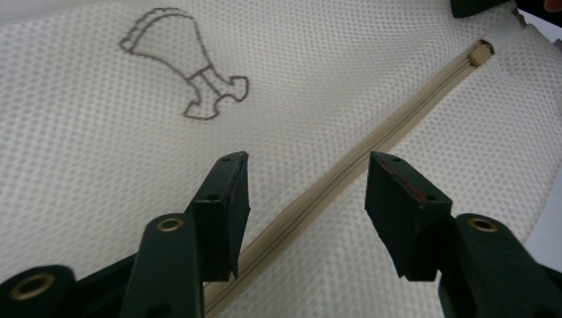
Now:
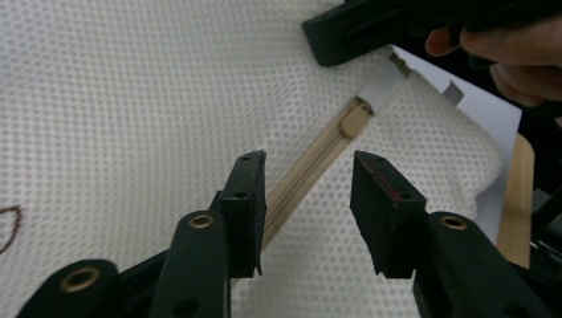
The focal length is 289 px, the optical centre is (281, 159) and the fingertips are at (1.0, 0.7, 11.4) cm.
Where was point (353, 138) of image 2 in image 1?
[478, 66]
